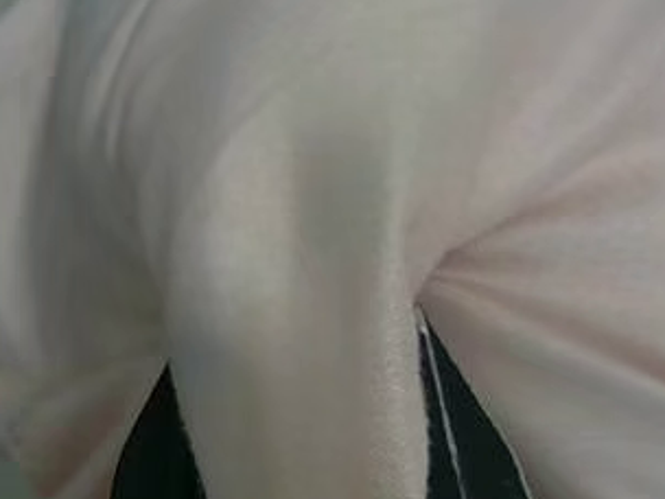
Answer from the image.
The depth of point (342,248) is 74 mm.
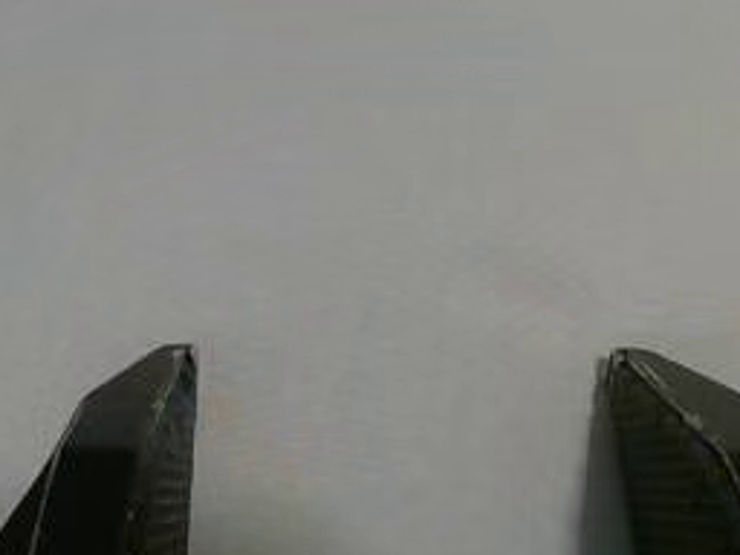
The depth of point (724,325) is 117 mm.
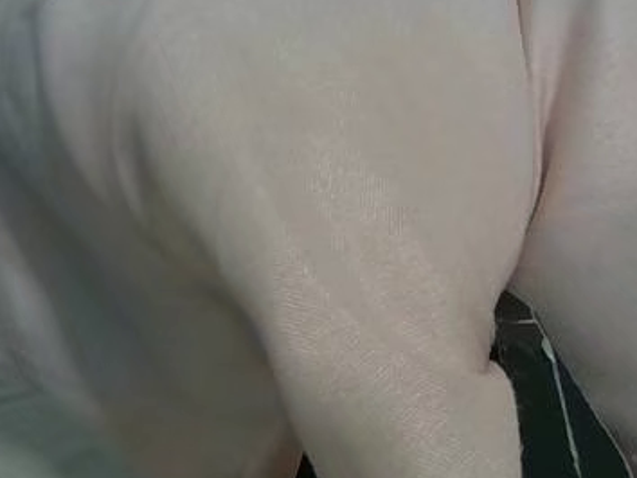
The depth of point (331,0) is 97 mm.
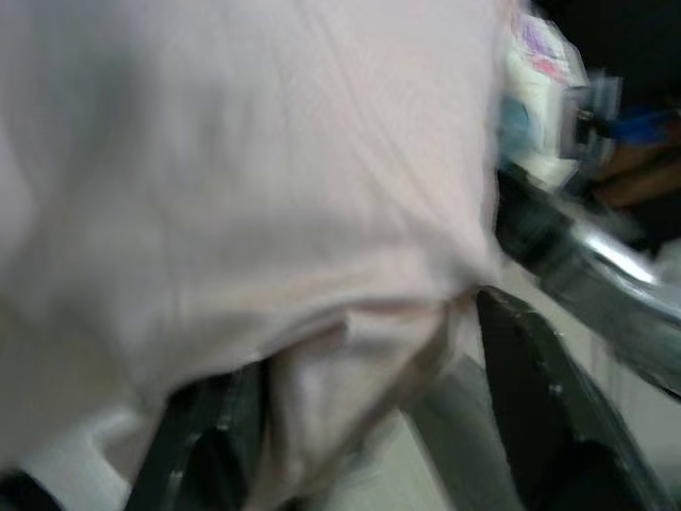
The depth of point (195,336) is 69 mm.
